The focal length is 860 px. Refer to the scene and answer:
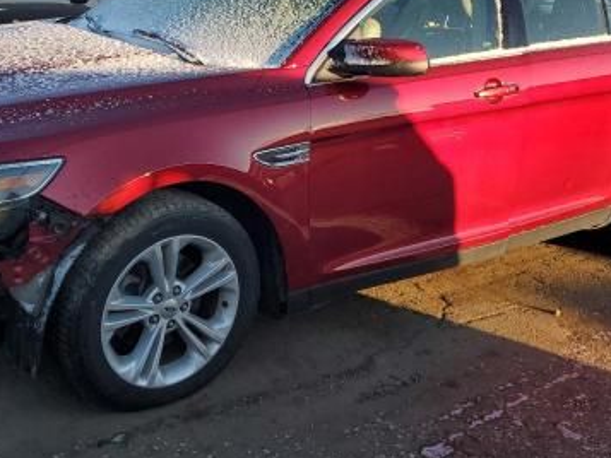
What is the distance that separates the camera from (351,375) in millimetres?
3398

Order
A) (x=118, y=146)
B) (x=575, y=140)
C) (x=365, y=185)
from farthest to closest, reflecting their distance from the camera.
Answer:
1. (x=575, y=140)
2. (x=365, y=185)
3. (x=118, y=146)

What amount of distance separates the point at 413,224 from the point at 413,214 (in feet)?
0.16

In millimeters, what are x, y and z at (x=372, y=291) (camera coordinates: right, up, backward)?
(316, -294, -4153)

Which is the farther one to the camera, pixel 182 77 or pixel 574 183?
pixel 574 183

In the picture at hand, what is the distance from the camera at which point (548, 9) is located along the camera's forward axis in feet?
13.1

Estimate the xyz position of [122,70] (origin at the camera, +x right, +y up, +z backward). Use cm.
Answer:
(-67, 58, -308)

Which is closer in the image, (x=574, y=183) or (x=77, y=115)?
(x=77, y=115)

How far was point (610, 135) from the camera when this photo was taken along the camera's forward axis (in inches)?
165

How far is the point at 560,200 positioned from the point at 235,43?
1782mm

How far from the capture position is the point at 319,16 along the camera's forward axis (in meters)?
3.29

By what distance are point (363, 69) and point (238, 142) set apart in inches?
22.0

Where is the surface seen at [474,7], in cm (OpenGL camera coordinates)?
(74, 97, -373)

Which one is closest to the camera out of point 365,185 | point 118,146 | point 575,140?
point 118,146

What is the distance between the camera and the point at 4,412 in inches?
117

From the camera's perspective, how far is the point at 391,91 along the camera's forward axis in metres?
3.30

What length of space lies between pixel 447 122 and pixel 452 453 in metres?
1.30

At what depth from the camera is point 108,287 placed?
2.74 m

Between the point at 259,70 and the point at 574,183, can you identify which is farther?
the point at 574,183

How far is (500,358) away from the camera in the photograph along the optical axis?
3605 mm

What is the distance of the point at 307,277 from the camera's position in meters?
3.30

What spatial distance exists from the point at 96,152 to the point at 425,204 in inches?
57.5
